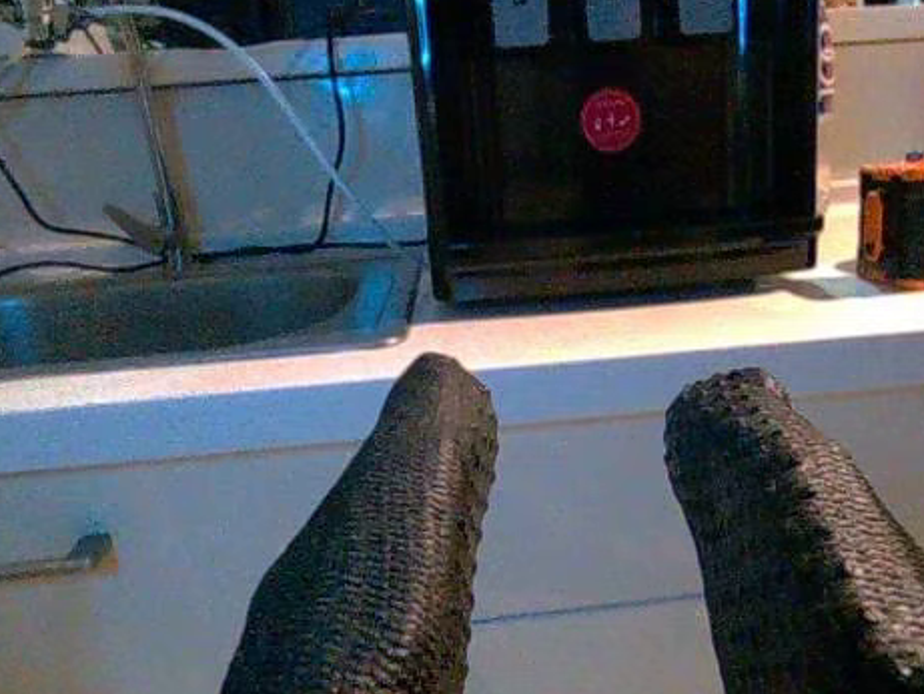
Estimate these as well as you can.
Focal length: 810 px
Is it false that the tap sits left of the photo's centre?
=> no
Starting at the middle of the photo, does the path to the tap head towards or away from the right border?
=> away from
